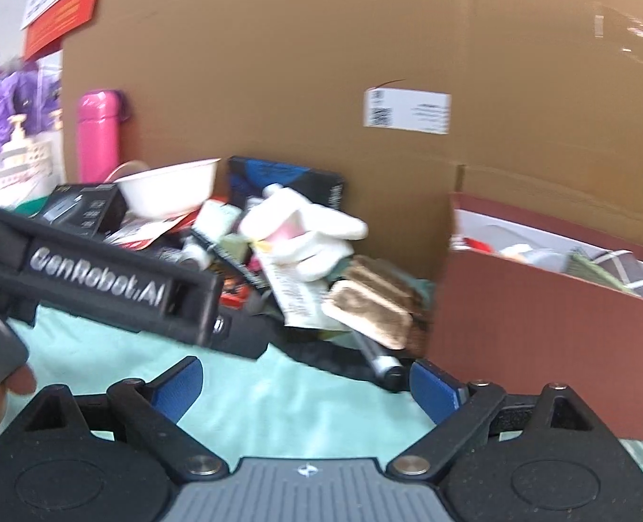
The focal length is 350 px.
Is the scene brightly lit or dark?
Brightly lit

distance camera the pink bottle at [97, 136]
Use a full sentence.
Measured from the camera, the pink bottle at [97, 136] is 408 millimetres away.

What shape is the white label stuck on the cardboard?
The label is a rectangle.

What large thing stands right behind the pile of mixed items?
A cardboard panel

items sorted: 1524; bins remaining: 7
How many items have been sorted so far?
1524 items

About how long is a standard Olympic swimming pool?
50 metres

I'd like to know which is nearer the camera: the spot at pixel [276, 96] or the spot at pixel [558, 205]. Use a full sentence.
Of the spot at pixel [276, 96] and the spot at pixel [558, 205], the shallower in depth is the spot at pixel [558, 205].

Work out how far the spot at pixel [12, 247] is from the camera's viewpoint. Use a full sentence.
The depth of the spot at pixel [12, 247] is 67 millimetres.

